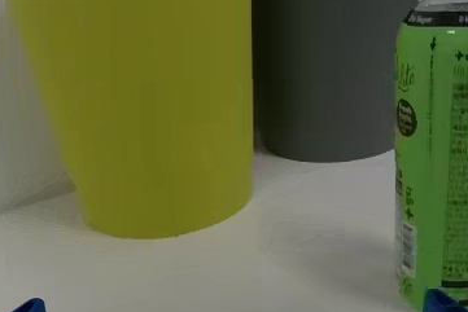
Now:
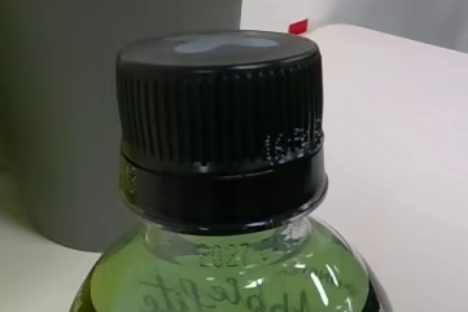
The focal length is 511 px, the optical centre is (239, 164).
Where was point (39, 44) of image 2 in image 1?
[309, 8]
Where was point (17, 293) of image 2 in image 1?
[273, 176]
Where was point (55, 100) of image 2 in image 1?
[311, 44]
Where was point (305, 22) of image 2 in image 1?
hidden
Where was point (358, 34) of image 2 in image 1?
out of view
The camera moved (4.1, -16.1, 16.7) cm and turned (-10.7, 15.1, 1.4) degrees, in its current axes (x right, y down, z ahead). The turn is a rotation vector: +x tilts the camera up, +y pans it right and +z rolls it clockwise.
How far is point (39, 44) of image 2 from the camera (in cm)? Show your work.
In image 1: (309, 8)
Lens distortion: small
Without the rotation = (309, 8) rotated by (10.7, -15.1, -1.4) degrees = (168, -105)
Disparity in y = -105 - 44 = -149 px
Pixels from centre = -105 - 164 = -269 px
Depth = (focal length · move down - pixels from centre · move ahead) / disparity = (511 · (-16.1) - (-269) · 16.7) / (-149) = (-8227.1 - (-4492.3)) / (-149) = -3734.8 / (-149) = 25.1 cm
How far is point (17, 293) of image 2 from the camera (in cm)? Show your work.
In image 1: (273, 176)
Lens distortion: small
Without the rotation = (273, 176) rotated by (10.7, -15.1, -1.4) degrees = (135, 79)
Disparity in y = 79 - 293 = -214 px
Pixels from centre = 79 - 164 = -85 px
Depth = (focal length · move down - pixels from centre · move ahead) / disparity = (511 · (-16.1) - (-85) · 16.7) / (-214) = (-8227.1 - (-1419.5)) / (-214) = -6807.6 / (-214) = 31.8 cm
